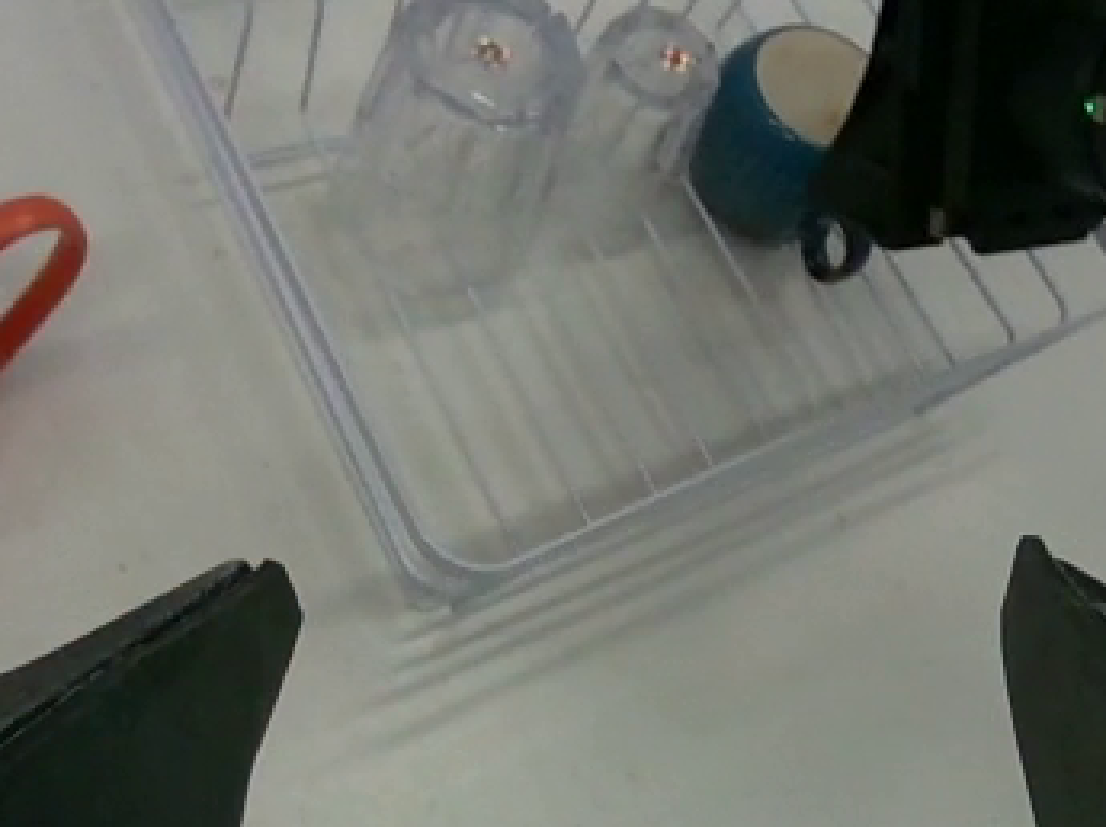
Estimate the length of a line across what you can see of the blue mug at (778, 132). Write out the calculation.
Physical size: about 8.7 cm
Edges: (777, 30), (781, 242)
Apparent size = sqrt((781 - 777)^2 + (242 - 30)^2) = 212 px
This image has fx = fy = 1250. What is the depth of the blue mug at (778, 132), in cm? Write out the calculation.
Distance = focal length * physical size / apparent size = 1250 * 8.7 / 212 = 51.3 cm
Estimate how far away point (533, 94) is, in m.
0.43
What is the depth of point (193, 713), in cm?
12.4
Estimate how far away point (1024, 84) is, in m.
0.36
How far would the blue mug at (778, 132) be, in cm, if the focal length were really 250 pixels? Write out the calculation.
Distance = focal length * physical size / apparent size = 250 * 8.7 / 212 = 10.3 cm
